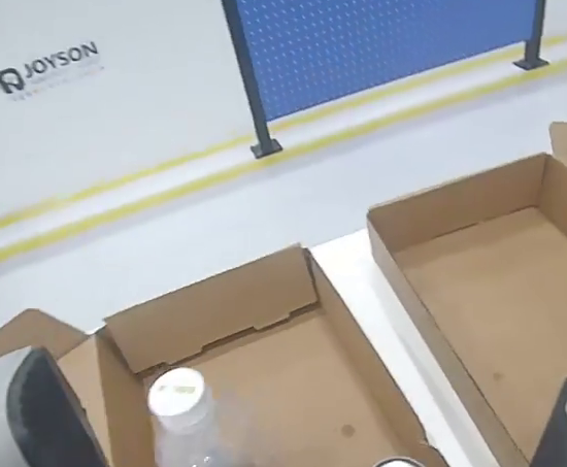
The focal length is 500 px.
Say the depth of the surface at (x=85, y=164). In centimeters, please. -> 238.3 centimeters
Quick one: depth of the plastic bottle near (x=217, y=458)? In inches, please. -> 10.0 inches
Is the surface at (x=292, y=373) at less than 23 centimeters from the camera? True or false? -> false
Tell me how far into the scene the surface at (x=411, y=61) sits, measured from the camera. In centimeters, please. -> 256.8 centimeters
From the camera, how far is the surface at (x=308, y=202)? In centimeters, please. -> 209.5 centimeters
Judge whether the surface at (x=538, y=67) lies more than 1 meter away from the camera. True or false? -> true
